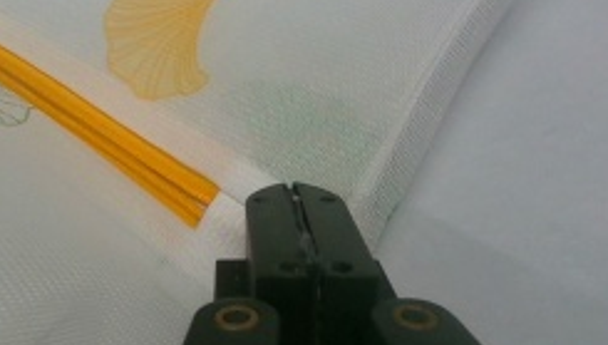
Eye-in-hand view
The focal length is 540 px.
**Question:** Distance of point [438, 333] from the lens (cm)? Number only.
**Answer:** 6.3

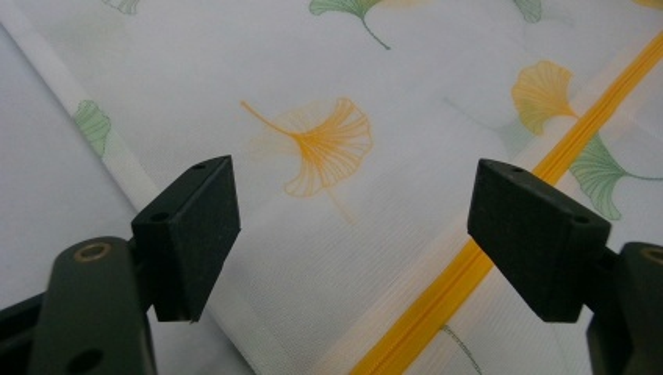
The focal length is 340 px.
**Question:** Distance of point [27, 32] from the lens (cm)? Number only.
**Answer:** 15.4

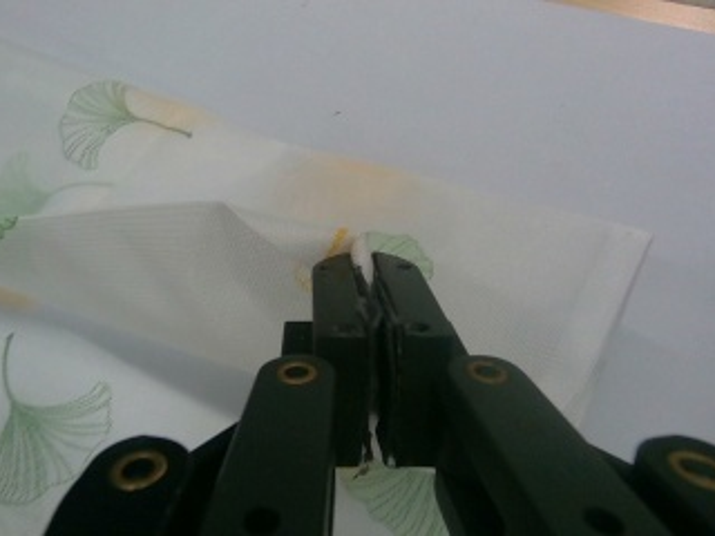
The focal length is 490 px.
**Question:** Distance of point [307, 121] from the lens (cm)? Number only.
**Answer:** 23.1

